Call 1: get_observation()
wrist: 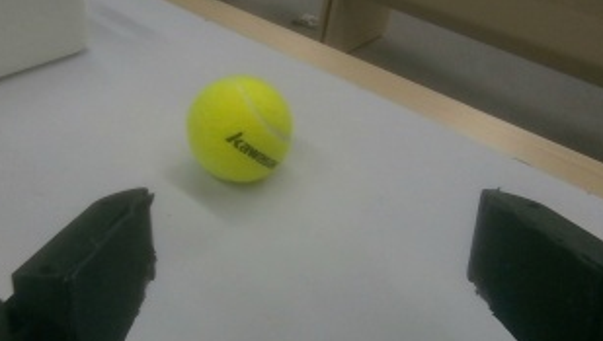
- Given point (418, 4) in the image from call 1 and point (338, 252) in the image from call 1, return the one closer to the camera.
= point (338, 252) in the image from call 1
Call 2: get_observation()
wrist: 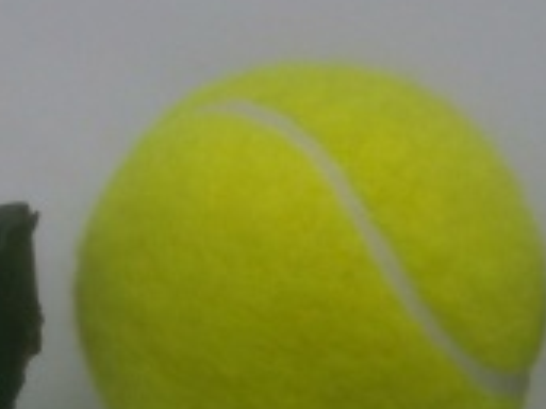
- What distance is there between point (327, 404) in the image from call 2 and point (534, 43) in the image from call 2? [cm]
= 15.3
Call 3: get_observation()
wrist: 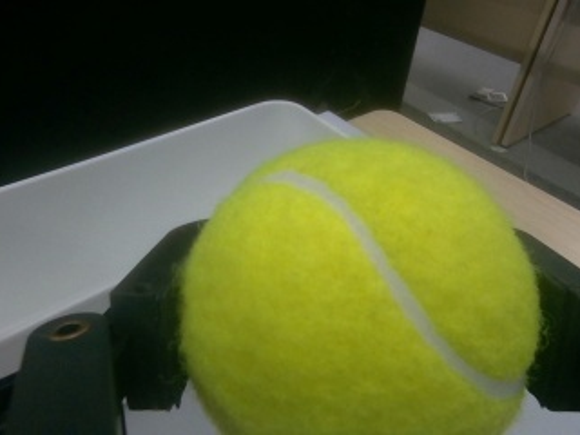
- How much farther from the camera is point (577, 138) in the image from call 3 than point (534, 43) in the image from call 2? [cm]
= 144.6
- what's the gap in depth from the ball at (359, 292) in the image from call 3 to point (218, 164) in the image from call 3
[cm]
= 21.6
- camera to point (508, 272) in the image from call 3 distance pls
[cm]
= 6.0
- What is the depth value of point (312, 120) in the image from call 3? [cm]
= 25.8
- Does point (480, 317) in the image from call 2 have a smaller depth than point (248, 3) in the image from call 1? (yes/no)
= yes
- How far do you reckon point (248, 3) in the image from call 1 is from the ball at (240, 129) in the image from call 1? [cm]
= 230.0
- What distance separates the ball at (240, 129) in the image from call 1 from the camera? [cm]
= 24.6
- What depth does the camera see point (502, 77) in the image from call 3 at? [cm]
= 207.5
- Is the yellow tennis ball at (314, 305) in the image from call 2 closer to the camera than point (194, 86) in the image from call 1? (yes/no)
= yes
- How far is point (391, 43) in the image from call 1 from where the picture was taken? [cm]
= 219.4
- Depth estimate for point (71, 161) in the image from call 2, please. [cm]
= 15.8
